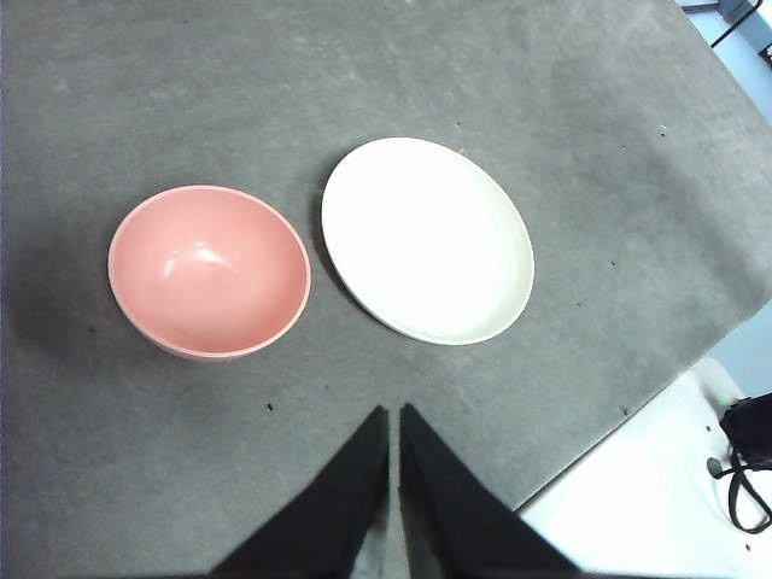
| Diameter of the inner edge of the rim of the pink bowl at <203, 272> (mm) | 116 millimeters |
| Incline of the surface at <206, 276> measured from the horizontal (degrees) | 16 degrees |
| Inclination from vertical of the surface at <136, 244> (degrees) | 32 degrees |
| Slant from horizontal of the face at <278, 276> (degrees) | 47 degrees |
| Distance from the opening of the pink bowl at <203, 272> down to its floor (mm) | 44 millimeters |
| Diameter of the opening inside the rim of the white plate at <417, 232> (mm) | 187 millimeters |
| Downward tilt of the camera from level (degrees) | 56 degrees |
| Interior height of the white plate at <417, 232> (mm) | 15 millimeters |
